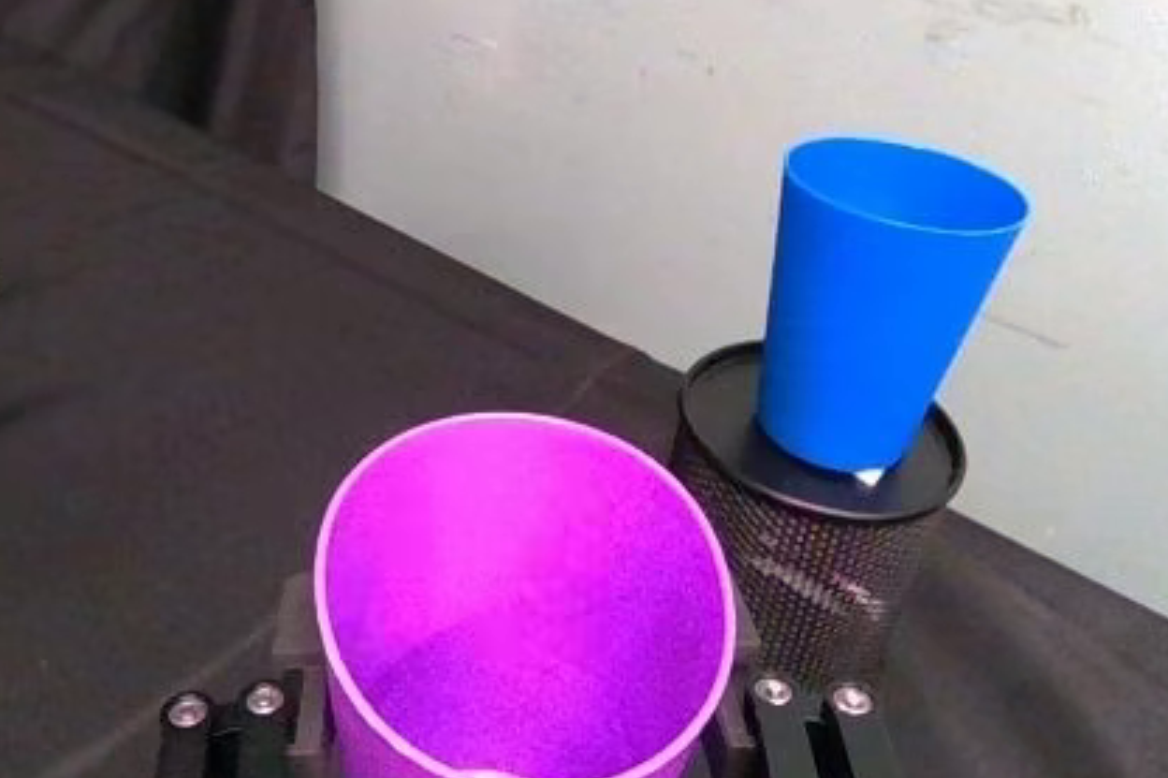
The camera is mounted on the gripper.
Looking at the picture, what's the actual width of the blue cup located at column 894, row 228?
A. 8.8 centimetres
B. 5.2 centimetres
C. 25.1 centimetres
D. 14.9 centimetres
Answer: B. 5.2 centimetres
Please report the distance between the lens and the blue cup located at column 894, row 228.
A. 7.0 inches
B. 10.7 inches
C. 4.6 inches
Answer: B. 10.7 inches
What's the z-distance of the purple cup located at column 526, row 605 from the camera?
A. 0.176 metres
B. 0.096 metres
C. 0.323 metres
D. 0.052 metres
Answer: A. 0.176 metres
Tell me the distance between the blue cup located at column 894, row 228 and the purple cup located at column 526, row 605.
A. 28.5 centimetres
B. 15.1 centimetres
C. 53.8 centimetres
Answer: B. 15.1 centimetres
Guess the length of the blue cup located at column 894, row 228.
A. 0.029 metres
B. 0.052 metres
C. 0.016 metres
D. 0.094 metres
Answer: D. 0.094 metres
